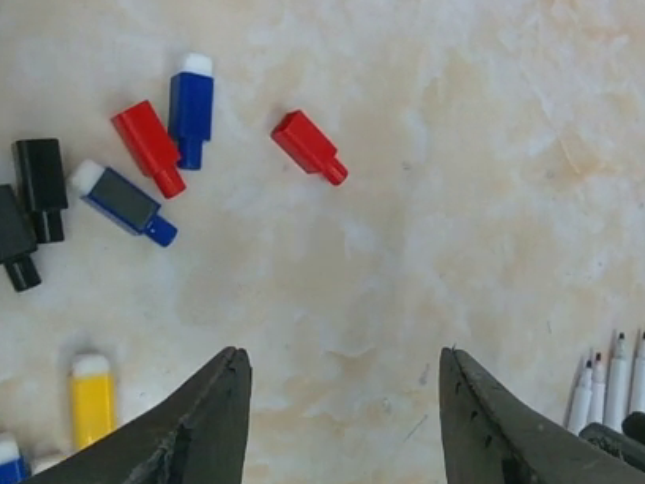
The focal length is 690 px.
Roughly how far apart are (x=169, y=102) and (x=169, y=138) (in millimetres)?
14

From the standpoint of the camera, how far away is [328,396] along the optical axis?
290 mm

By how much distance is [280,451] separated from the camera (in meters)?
0.278

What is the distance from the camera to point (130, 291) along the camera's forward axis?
246mm

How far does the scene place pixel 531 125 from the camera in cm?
36.1

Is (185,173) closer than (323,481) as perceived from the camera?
Yes

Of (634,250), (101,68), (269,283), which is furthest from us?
(634,250)

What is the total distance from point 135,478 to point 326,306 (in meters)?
0.213

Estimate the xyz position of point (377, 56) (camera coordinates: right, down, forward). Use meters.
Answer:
(0.024, -0.082, 0.306)

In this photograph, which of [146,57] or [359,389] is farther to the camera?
[359,389]

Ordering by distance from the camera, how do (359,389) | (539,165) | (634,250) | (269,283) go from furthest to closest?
(634,250), (539,165), (359,389), (269,283)

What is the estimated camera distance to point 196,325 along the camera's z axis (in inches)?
10.21

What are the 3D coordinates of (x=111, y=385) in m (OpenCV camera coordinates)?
(-0.072, 0.049, 0.233)

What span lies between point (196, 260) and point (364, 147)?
0.092m

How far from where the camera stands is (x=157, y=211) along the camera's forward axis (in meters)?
0.240

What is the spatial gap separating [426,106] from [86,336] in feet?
0.598

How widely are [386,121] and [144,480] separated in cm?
25.0

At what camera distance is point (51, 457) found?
22.9 cm

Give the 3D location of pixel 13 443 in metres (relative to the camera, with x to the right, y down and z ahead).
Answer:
(-0.098, 0.064, 0.214)

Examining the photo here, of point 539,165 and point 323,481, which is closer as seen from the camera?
point 323,481

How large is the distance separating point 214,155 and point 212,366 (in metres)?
0.146

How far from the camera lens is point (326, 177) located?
28.6 cm

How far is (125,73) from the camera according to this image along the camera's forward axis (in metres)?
0.247
